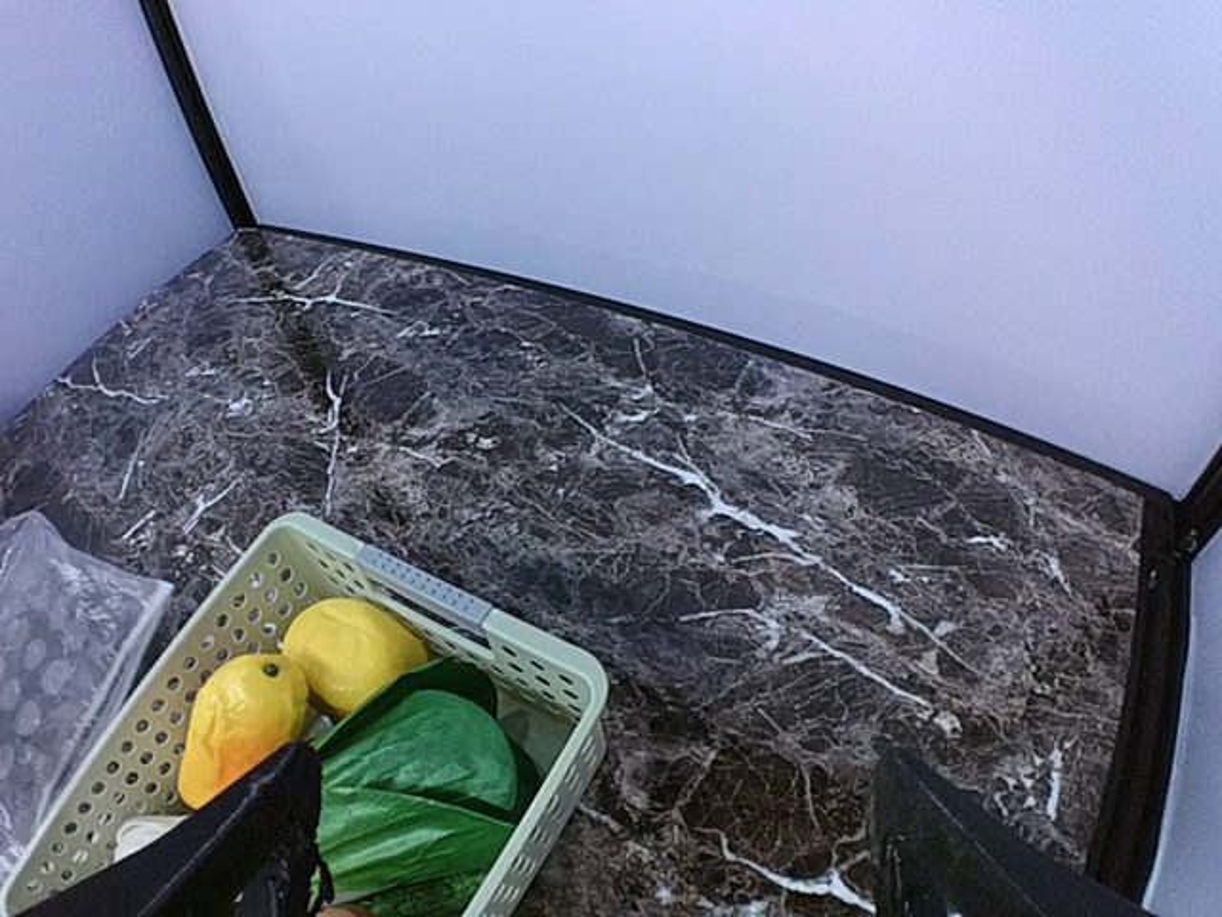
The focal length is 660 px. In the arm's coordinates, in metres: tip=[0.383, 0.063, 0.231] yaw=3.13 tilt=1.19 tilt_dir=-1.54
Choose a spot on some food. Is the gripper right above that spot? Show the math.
Food: pixel (252, 705)
Spot straight below the gripper: (651, 894)
Offset right in the image ~ -0.173 m
Offset up in the image ~ 0.064 m
Image right, in the arm's axes = (cos(yaw), sin(yaw)) = (cos(3.13), sin(3.13)) = (-1.000, 0.012)
Image up, in the arm's axes = (-sin(yaw), cos(yaw)) = (-0.012, -1.000)
Move = offset right * image right + offset up * image up = -0.173 * (-1.000, 0.012) + 0.064 * (-0.012, -1.000) = (0.172, -0.066) m
Target = tip + move = (0.383, 0.063) + (0.172, -0.066) = (0.555, -0.003) m
Distance to move = sqrt(0.172**2 + (-0.066)**2) = 0.184 m
Lined up (within 0.02 m)? 0.184 >= 0.02, so no
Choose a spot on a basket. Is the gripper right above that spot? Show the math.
Basket: pixel (302, 562)
Spot straight below the gripper: (651, 894)
Offset right in the image ~ -0.187 m
Offset up in the image ~ 0.163 m
Image right, in the arm's axes = (cos(yaw), sin(yaw)) = (cos(3.13), sin(3.13)) = (-1.000, 0.012)
Image up, in the arm's axes = (-sin(yaw), cos(yaw)) = (-0.012, -1.000)
Move = offset right * image right + offset up * image up = -0.187 * (-1.000, 0.012) + 0.163 * (-0.012, -1.000) = (0.185, -0.165) m
Target = tip + move = (0.383, 0.063) + (0.185, -0.165) = (0.568, -0.102) m
Distance to move = sqrt(0.185**2 + (-0.165)**2) = 0.248 m
Lined up (within 0.02 m)? 0.248 >= 0.02, so no
